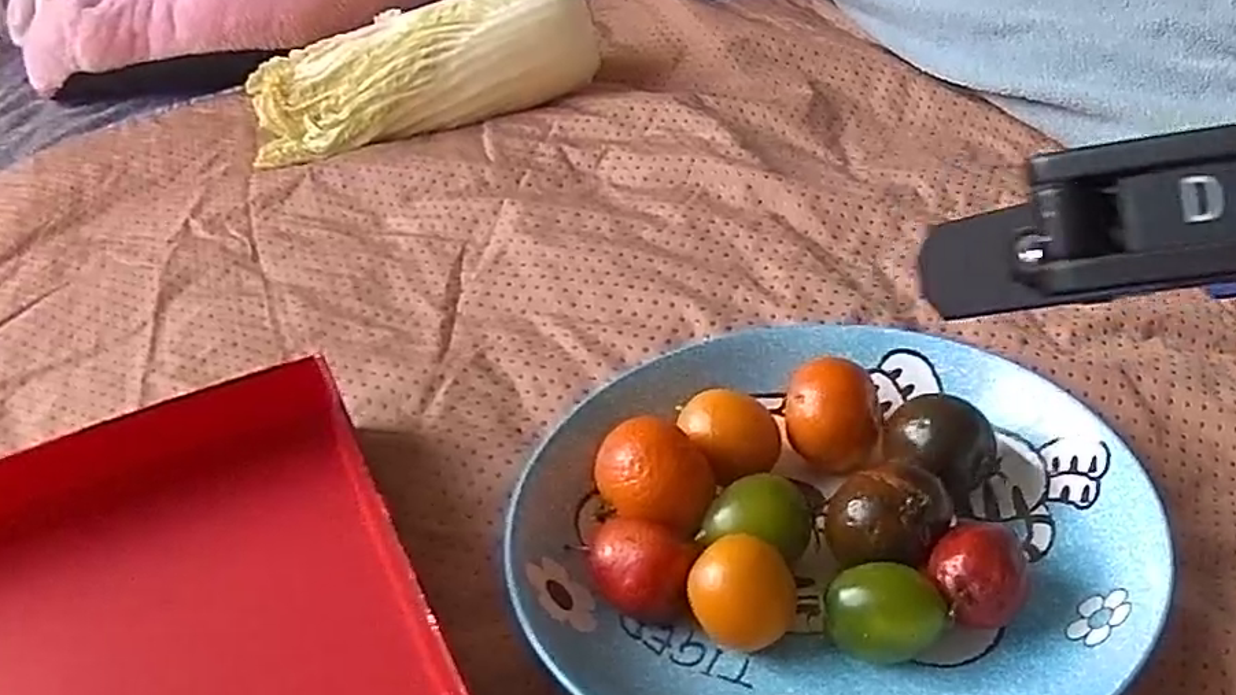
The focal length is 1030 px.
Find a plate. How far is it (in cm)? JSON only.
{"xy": [1122, 660], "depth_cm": 26.0}
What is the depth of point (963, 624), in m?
0.286
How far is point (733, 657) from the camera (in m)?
0.297
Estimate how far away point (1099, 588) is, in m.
0.299
